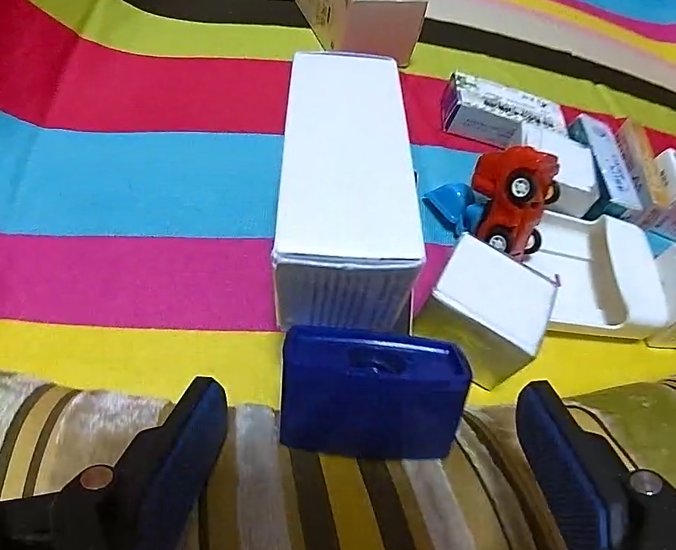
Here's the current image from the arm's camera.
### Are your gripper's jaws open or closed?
Your gripper's jaws are open.

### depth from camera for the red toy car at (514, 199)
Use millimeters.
178

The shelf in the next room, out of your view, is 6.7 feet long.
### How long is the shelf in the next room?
The shelf in the next room is 6.7 feet long.

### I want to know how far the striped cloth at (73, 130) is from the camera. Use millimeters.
203

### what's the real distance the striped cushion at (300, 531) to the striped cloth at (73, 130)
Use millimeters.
212

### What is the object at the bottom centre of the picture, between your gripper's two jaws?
A dark blue box

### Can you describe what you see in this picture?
Your gripper reaches toward a dark blue box in front of white boxes, with a red toy vehicle and more packages nearby on a colourful striped cloth.

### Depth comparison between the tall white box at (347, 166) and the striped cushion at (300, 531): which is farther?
tall white box

